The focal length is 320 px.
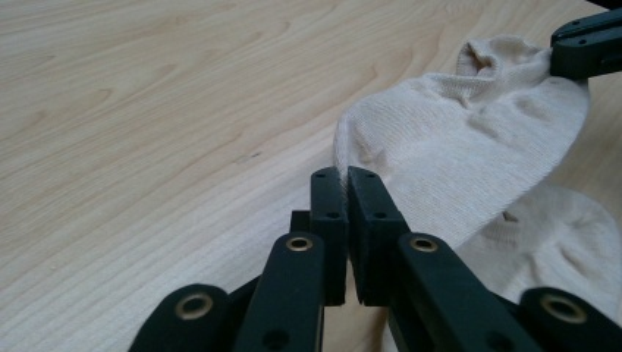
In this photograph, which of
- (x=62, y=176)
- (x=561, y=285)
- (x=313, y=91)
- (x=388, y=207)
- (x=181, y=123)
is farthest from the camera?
(x=313, y=91)

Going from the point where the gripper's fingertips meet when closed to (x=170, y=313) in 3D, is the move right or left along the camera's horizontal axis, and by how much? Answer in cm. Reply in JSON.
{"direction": "left", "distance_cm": 3.4}

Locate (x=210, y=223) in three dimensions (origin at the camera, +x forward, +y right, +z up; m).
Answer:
(0.175, -0.055, -0.026)

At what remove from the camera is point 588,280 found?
16.3cm

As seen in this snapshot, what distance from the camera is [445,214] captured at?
0.108m

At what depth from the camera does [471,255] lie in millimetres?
169

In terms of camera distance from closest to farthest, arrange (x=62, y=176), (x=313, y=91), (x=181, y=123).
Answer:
(x=62, y=176)
(x=181, y=123)
(x=313, y=91)

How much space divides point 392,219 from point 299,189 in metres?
0.118

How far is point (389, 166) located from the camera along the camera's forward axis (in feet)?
0.440

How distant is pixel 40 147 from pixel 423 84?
232mm

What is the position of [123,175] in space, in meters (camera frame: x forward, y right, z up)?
(0.188, -0.111, 0.001)

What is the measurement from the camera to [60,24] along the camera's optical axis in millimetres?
274

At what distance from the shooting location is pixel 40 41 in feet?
0.845

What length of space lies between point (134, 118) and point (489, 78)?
0.726 feet

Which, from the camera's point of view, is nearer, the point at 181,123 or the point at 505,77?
the point at 505,77

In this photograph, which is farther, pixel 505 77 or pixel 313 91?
pixel 313 91

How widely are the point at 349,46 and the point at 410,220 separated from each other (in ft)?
0.733

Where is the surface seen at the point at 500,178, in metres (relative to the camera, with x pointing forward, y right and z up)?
(0.122, 0.073, -0.001)

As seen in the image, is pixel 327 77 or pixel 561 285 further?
pixel 327 77

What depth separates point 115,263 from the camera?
0.518ft

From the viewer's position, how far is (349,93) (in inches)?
9.78

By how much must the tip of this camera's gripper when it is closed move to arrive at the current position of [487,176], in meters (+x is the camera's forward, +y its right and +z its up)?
(0.009, 0.059, 0.007)

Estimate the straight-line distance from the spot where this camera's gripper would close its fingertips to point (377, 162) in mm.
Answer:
32

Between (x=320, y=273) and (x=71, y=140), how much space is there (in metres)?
0.212

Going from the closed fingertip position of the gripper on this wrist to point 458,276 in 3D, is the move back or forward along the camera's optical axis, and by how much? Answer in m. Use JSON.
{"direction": "back", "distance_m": 0.053}

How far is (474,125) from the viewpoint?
0.158 m

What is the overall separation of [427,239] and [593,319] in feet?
0.098
